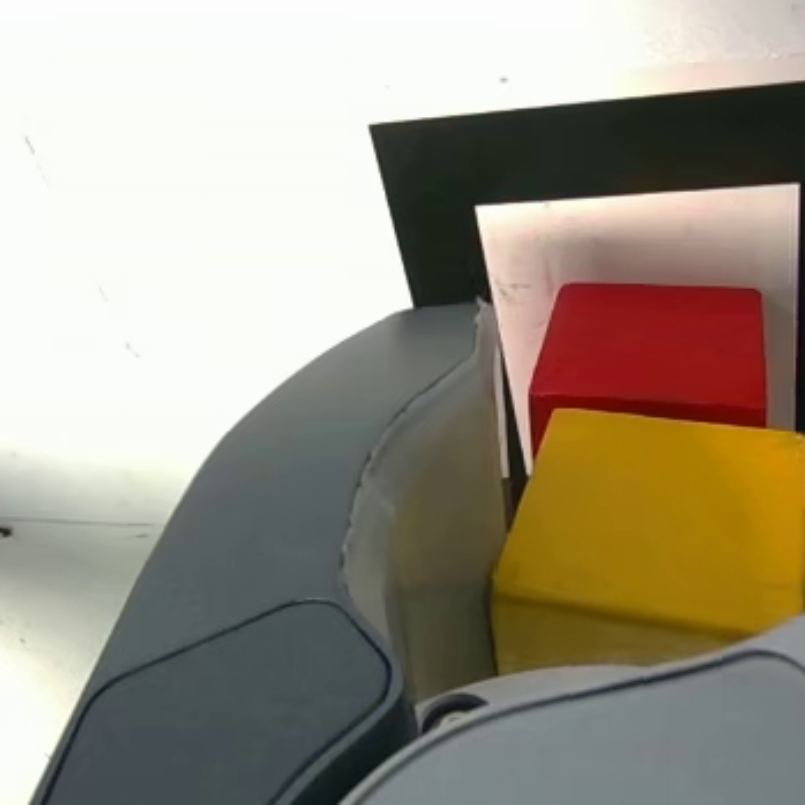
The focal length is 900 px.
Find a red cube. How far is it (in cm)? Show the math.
Location: (626, 349)
Opposite edges: (536, 368), (764, 354)
Size in pixels = √((764 − 536)² + (368 − 354)²) = 228 px
Physical size ≈ 4.0 cm
Depth = focal length × physical size / size in pixels = 900 × 4.0 / 228 = 15.8 cm
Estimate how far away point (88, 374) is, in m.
0.231
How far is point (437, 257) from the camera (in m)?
0.187
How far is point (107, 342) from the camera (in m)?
0.223
